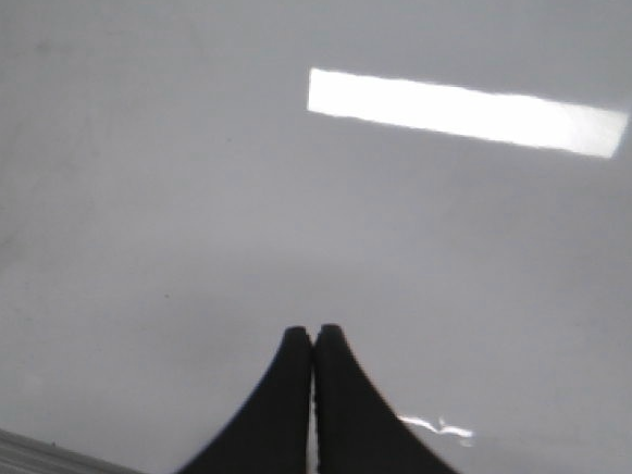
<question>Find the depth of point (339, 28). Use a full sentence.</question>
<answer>Point (339, 28) appears at a camera distance of 206 millimeters.</answer>
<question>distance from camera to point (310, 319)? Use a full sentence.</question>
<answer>From the lens, point (310, 319) is about 182 millimeters away.</answer>
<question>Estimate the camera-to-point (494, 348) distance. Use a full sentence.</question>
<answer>The distance between the lens and point (494, 348) is 177 millimeters.</answer>
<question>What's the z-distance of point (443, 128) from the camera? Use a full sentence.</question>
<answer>The camera is separated from point (443, 128) by 194 millimeters.</answer>
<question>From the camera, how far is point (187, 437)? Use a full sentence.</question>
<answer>The range from the camera to point (187, 437) is 176 millimeters.</answer>
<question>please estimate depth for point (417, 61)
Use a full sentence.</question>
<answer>Relative to the camera, point (417, 61) sits at a depth of 201 millimeters.</answer>
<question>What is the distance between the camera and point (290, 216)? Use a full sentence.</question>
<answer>Along the camera's viewing axis, point (290, 216) is 190 millimeters out.</answer>
